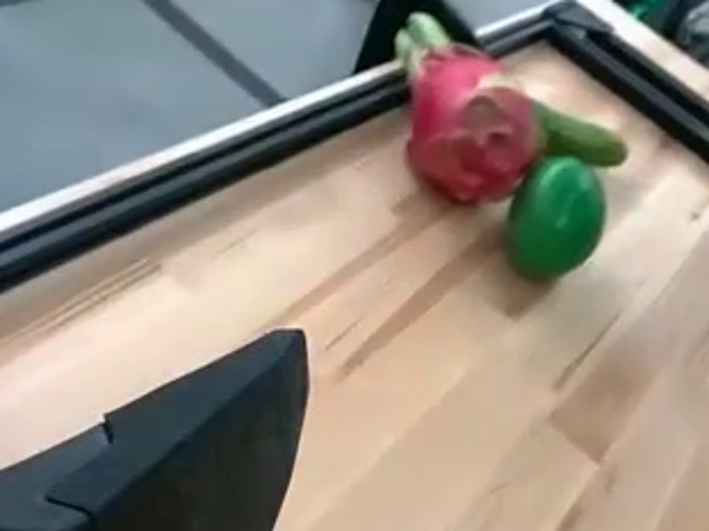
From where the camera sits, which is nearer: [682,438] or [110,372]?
[110,372]

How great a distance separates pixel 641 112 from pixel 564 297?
290mm

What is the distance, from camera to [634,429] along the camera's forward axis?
0.428 m

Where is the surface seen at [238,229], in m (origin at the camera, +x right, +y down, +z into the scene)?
(-0.066, -0.022, 0.453)

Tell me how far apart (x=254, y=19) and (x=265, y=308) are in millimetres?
1859

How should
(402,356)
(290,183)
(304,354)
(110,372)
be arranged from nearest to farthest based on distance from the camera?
(304,354)
(110,372)
(402,356)
(290,183)

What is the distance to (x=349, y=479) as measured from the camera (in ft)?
1.206

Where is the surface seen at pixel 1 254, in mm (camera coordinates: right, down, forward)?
(-166, -6, 387)

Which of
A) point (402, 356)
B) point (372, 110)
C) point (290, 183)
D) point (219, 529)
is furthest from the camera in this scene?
point (372, 110)

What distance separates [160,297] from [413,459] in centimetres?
15.6

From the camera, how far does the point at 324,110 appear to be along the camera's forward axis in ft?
1.720

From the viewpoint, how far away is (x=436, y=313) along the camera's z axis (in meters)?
0.450

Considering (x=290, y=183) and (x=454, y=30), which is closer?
(x=290, y=183)

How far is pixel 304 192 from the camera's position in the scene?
1.601ft

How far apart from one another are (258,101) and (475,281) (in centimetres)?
151.4

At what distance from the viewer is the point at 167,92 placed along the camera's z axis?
1.834 metres

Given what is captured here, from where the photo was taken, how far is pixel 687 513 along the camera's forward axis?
0.398m

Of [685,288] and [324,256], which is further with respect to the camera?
[685,288]

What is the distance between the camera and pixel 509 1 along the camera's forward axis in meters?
2.659

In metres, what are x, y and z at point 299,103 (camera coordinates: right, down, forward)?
(-0.036, -0.113, 0.525)

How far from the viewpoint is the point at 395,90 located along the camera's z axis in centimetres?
56.5

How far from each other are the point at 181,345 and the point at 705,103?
0.567 m

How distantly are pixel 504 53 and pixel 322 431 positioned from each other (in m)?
0.435
